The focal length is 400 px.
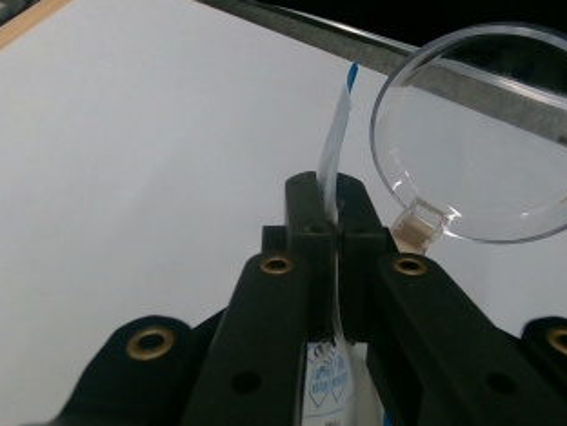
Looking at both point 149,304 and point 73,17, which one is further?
point 73,17

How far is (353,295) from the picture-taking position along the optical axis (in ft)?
0.292

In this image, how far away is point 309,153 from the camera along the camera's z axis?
1.027 ft

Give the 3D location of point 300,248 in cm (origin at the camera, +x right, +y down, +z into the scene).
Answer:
(0.4, 0.8, 8.9)

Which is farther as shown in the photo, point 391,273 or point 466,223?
point 466,223

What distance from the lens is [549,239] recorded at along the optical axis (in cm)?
29.9

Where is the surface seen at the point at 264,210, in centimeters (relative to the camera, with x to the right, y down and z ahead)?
(-1.3, -0.2, 28.3)

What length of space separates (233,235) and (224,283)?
0.034 m

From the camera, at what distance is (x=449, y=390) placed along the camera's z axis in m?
0.051

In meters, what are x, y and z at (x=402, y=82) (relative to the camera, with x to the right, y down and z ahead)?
(0.042, -0.046, 0.139)

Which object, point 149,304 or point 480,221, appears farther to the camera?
point 149,304

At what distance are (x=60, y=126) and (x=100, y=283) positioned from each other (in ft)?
0.445

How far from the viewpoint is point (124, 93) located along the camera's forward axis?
32.6 centimetres

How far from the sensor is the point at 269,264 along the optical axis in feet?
0.264

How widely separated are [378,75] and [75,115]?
26.6 centimetres

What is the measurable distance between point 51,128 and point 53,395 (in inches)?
7.53

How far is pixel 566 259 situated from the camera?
0.952 feet

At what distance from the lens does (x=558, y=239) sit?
300 mm

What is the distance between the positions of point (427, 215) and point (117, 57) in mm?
308

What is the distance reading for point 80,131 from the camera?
30.1 cm

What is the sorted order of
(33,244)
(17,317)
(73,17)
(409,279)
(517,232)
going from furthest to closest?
(73,17)
(33,244)
(17,317)
(517,232)
(409,279)

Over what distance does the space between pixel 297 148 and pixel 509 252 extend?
0.586ft

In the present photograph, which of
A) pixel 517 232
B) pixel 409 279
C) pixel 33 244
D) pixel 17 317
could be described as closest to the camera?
pixel 409 279
